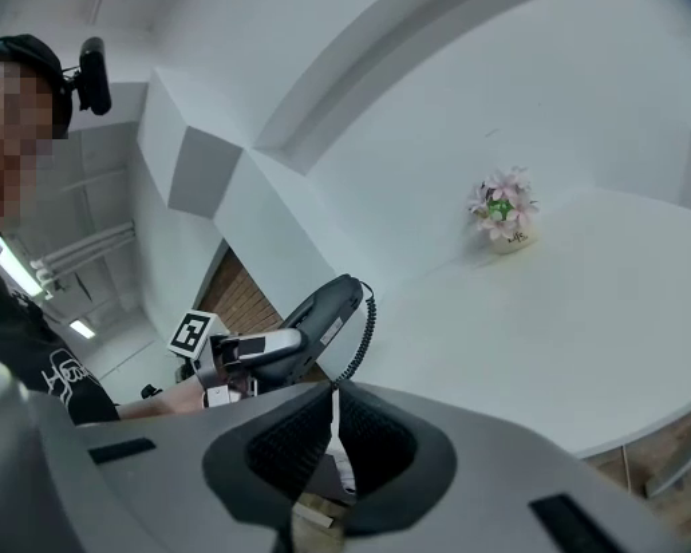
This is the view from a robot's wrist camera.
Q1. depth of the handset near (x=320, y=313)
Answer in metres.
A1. 0.26 m

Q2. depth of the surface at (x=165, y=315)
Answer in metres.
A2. 2.25 m

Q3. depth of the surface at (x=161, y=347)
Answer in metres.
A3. 3.40 m

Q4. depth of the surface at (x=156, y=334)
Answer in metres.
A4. 3.41 m

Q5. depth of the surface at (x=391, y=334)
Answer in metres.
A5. 0.48 m

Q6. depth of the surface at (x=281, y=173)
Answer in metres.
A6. 0.63 m

